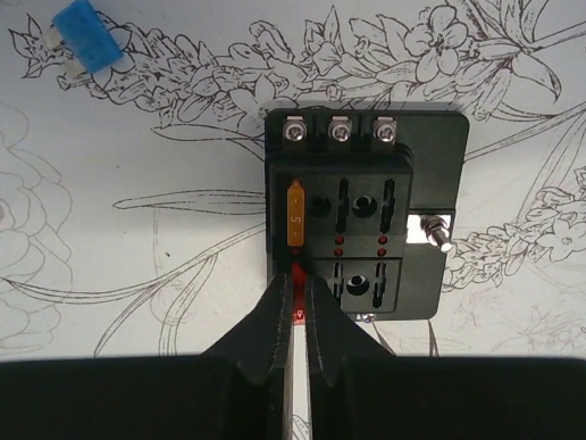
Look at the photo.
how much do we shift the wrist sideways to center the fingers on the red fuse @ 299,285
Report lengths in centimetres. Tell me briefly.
Roughly 0.4 cm right for the red fuse @ 299,285.
